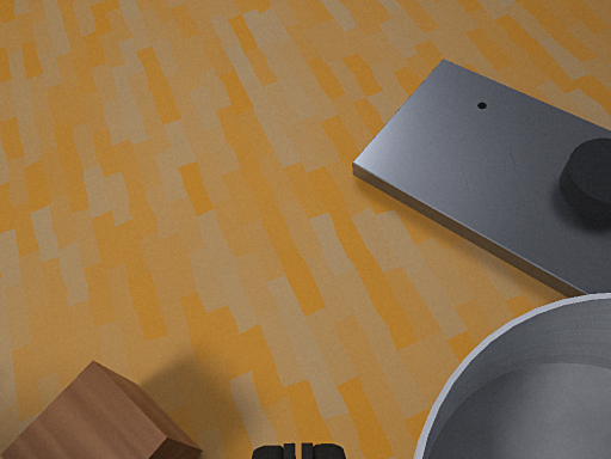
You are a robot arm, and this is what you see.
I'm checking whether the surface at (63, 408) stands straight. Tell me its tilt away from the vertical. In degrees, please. 90°
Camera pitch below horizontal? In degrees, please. 60°
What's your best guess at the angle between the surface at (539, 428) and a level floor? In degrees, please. 0°
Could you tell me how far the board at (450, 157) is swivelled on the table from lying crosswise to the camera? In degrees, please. 39°
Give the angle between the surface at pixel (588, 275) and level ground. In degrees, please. 0°
